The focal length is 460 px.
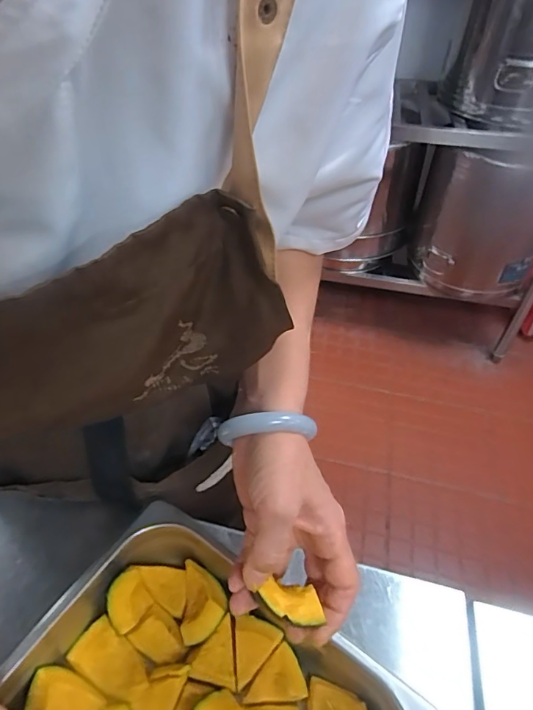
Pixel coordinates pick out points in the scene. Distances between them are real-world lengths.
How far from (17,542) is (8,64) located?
44.1cm

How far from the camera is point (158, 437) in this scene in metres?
0.408

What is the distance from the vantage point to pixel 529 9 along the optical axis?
1.112 metres

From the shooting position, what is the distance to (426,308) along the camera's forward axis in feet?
5.505

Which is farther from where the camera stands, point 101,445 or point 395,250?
point 395,250

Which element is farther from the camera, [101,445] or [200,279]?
[101,445]

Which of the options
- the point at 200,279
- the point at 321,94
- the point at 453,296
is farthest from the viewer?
the point at 453,296

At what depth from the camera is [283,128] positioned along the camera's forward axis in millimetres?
219

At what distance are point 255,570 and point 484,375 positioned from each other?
162.3 centimetres

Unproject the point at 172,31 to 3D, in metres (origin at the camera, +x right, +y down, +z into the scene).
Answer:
(-0.035, -0.121, 0.161)

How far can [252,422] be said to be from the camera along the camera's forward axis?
332 millimetres

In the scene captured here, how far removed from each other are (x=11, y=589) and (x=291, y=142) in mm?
438

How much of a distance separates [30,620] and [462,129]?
1455 mm

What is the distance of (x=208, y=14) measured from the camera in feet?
0.540

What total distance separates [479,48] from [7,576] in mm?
1533

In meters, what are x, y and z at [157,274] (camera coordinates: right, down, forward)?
(-0.055, -0.041, 0.224)

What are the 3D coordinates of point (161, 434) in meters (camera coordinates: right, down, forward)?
(-0.094, 0.068, 0.409)

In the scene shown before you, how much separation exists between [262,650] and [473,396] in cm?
146.3

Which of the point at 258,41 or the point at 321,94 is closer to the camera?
the point at 258,41

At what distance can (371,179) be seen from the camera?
29.0 cm

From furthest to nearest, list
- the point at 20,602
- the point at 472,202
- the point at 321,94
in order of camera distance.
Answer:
the point at 472,202, the point at 20,602, the point at 321,94

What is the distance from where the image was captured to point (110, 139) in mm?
183

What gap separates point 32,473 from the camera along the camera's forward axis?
391 mm
